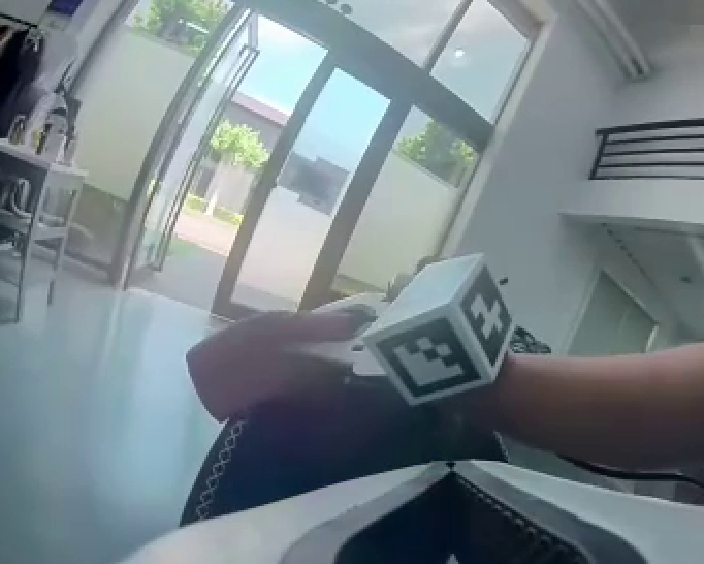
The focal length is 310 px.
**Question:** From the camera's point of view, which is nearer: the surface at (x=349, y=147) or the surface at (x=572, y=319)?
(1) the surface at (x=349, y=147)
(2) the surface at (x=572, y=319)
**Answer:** 1

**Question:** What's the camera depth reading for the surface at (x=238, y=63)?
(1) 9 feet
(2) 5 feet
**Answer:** 1

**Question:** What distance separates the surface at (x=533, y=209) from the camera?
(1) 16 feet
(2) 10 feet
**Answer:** 2

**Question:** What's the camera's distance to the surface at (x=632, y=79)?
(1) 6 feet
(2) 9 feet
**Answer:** 2

